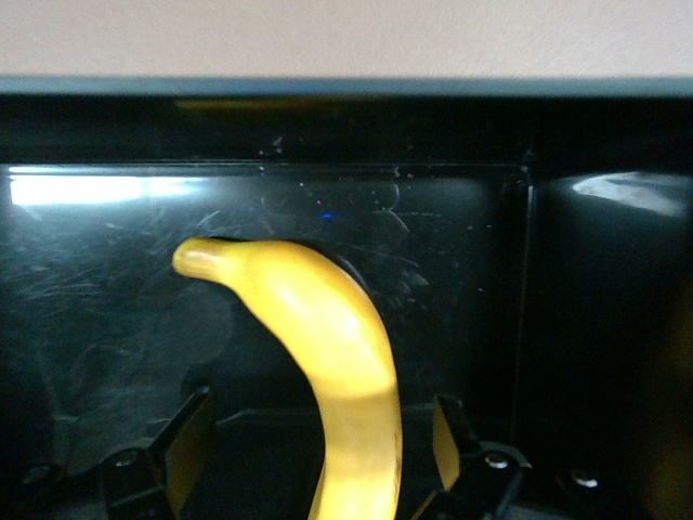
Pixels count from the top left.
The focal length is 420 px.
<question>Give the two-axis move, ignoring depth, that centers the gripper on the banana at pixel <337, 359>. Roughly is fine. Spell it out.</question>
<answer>Right one centimetre / up three centimetres</answer>
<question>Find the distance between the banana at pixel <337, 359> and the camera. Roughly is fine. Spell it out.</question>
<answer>Fifteen centimetres</answer>
